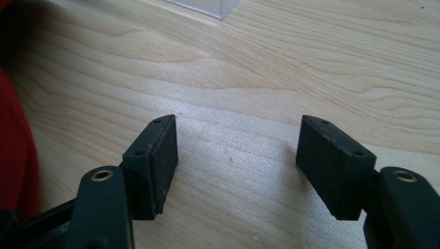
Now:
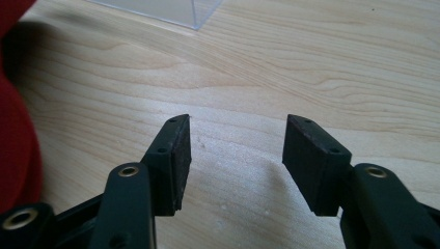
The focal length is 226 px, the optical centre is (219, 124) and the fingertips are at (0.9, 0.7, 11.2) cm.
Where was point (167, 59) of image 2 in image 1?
[188, 52]
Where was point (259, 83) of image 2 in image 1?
[295, 87]
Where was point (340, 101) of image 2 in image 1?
[389, 114]
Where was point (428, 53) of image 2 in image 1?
out of view
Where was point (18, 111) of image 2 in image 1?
[11, 112]
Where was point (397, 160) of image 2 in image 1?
out of view
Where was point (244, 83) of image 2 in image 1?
[277, 86]
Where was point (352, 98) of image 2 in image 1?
[403, 111]
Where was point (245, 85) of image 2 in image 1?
[278, 88]
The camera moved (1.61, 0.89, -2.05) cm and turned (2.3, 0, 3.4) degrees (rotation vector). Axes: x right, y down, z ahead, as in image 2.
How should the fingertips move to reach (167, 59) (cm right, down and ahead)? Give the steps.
Match in image 1: (188, 52)
Lens distortion: small
With the camera's turn undone = (188, 52) rotated by (-2.3, 0, -3.4) degrees = (184, 64)
Disparity in x = 184 - 167 = 17 px
Pixels from centre = 184 - 219 = -35 px
Depth = (focal length · move right - pixels from centre · move ahead) / disparity = (226 · 1.61 - (-35) · (-2.05)) / 17 = (363.86 - 71.75) / 17 = 292.11 / 17 = 17.2 cm
Right of the camera = (x - centre x) · depth / focal length = (167 - 219) · 17.2 / 226 = -4.0 cm
Down from the camera = (y - centre y) · depth / focal length = (59 - 124) · 17.2 / 226 = -4.9 cm
From the fingertips = (right, down, depth) - fingertips = (-4.0, -4.9, 17.2) - (0.9, 0.7, 11.2) = (-4.9, -5.6, 6.0) cm
Between the fingers? no
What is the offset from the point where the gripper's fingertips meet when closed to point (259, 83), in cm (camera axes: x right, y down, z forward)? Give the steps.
Match in image 1: (295, 87)
Lens distortion: small
With the camera's turn undone = (295, 87) rotated by (-2.3, 0, -3.4) degrees = (292, 92)
Disparity in x = 292 - 259 = 33 px
Pixels from centre = 292 - 219 = 73 px
Depth = (focal length · move right - pixels from centre · move ahead) / disparity = (226 · 1.61 - 73 · (-2.05)) / 33 = (363.86 - (-149.65)) / 33 = 513.51 / 33 = 15.6 cm
Right of the camera = (x - centre x) · depth / focal length = (259 - 219) · 15.6 / 226 = 2.8 cm
Down from the camera = (y - centre y) · depth / focal length = (83 - 124) · 15.6 / 226 = -2.8 cm
From the fingertips = (right, down, depth) - fingertips = (2.8, -2.8, 15.6) - (0.9, 0.7, 11.2) = (1.9, -3.5, 4.4) cm
Between the fingers? no
